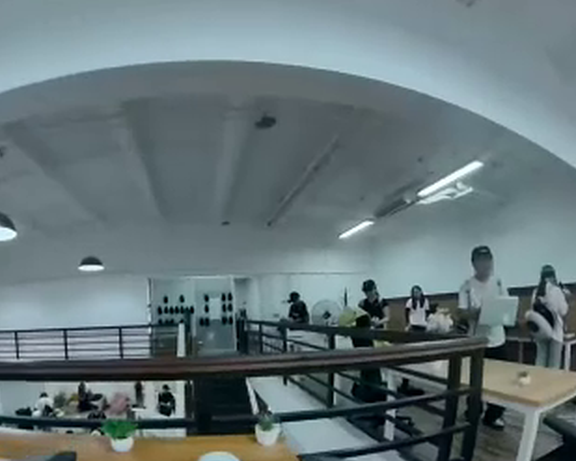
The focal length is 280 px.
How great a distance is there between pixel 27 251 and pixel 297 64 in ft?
23.44

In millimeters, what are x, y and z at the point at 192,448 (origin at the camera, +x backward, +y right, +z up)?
(-578, -224, -582)

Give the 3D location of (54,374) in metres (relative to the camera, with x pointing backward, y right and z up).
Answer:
(-0.633, -0.762, -0.448)

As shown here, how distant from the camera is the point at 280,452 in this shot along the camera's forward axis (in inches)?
24.00

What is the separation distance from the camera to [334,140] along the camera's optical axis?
4126mm

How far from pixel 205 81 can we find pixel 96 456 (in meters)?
1.45

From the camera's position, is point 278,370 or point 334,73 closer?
point 278,370

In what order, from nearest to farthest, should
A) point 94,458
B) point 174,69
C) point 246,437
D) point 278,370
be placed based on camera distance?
1. point 94,458
2. point 246,437
3. point 278,370
4. point 174,69

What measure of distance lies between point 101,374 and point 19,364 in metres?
0.34

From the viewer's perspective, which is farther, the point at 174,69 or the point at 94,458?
the point at 174,69

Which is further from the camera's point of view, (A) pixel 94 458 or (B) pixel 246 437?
(B) pixel 246 437

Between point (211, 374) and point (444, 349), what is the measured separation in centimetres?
98.6

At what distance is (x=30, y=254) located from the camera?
4.89 meters

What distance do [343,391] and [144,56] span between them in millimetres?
2859

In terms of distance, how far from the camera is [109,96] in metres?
1.10

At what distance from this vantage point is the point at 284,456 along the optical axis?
0.59 meters

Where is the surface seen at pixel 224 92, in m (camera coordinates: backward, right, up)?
(-1.297, -0.254, 0.643)

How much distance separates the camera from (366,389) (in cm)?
226.4

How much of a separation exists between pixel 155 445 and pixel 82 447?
217 mm

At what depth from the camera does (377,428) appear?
2020 mm

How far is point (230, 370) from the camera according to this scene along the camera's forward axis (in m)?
0.83

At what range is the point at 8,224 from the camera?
1.99 metres

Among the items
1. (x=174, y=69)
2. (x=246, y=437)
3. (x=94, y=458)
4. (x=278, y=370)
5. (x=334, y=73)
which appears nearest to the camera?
(x=94, y=458)
